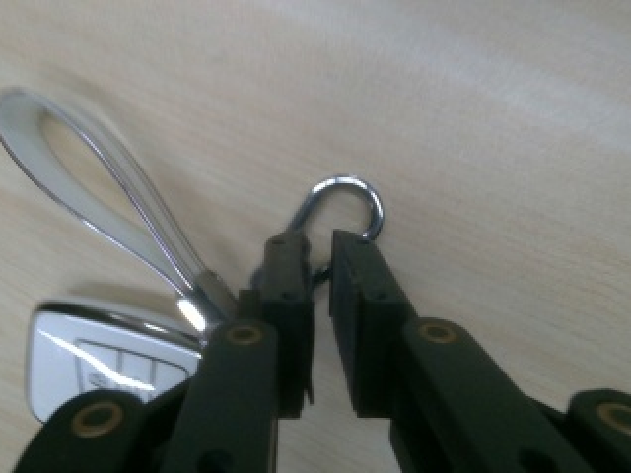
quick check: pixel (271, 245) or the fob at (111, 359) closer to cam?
pixel (271, 245)

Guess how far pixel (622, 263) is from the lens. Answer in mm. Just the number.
117

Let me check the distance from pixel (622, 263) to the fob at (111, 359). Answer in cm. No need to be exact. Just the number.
14

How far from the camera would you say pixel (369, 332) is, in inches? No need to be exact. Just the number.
3

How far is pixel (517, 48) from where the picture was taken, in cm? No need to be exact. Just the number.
11

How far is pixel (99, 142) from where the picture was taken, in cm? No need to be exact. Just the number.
13

